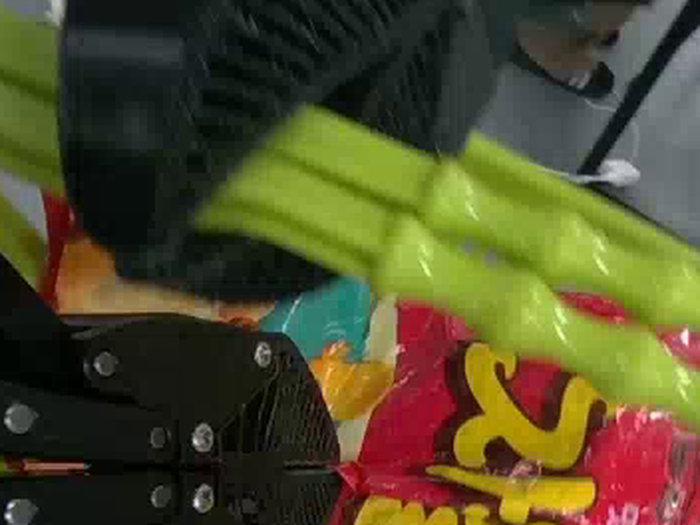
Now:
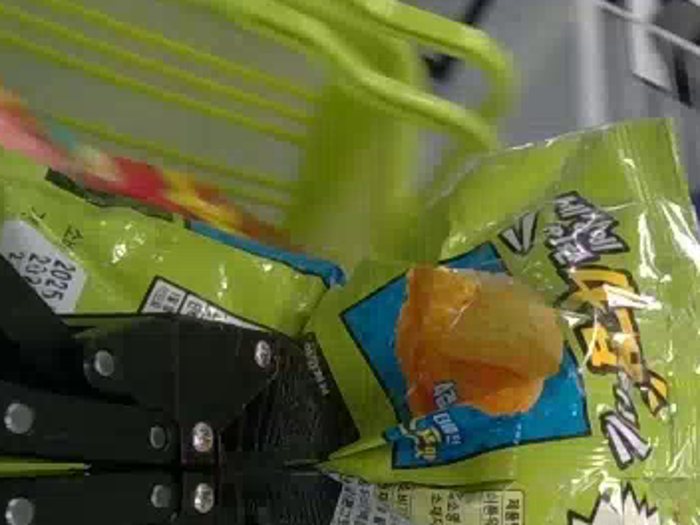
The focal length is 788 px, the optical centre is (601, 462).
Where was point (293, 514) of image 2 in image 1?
on the gripper
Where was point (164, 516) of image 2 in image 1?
on the gripper
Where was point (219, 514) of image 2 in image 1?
on the gripper
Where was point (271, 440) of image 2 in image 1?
on the gripper
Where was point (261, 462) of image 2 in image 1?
on the gripper
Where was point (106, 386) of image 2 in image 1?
on the gripper
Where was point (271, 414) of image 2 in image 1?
on the gripper
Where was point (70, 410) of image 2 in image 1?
on the gripper
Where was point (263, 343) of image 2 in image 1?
on the gripper
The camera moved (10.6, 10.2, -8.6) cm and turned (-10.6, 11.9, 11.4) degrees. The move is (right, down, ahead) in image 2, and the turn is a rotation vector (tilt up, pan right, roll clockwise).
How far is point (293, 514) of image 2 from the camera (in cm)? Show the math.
Match in image 1: it moves with the camera, so can't triangulate
Estimated depth ~ 15.8 cm
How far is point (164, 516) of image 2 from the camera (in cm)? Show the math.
Match in image 1: it moves with the camera, so can't triangulate
Estimated depth ~ 12.2 cm
